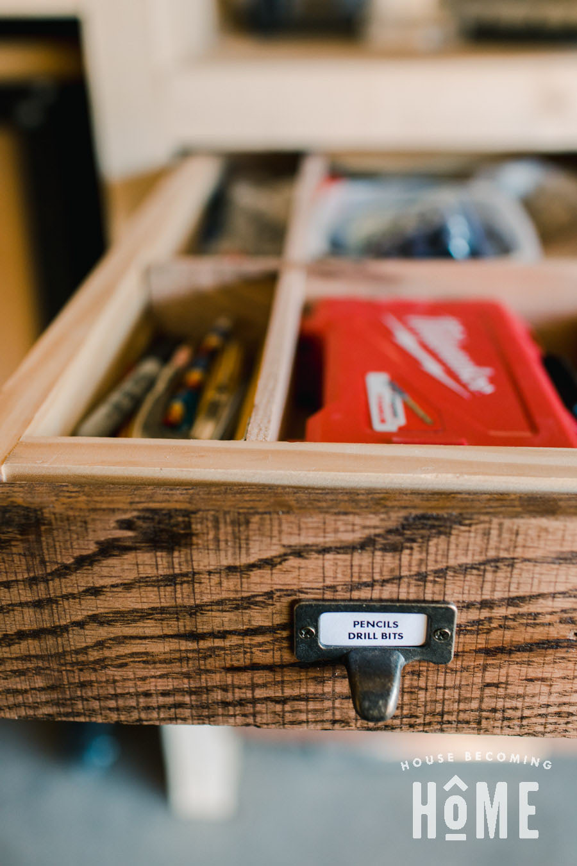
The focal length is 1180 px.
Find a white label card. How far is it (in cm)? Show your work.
Pixel: (372, 628)
Endpoints: (318, 628), (426, 630)
Apparent size = sqrt((426 - 318)^2 + (630 - 628)^2) = 108 px
True size: about 5.4 cm
Distance from the camera = focal length * true size / apparent size = 1180 * 5.4 / 108 = 59.0 cm
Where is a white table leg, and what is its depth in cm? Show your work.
Pixel: (202, 770)
Endpoints: (193, 725), (210, 819)
Apparent size = sqrt((210 - 193)^2 + (819 - 725)^2) = 96 px
True size: about 10.3 cm
Distance from the camera = focal length * true size / apparent size = 1180 * 10.3 / 96 = 126.6 cm
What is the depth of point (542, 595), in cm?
58.4
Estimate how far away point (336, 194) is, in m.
1.054
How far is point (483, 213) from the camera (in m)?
0.967
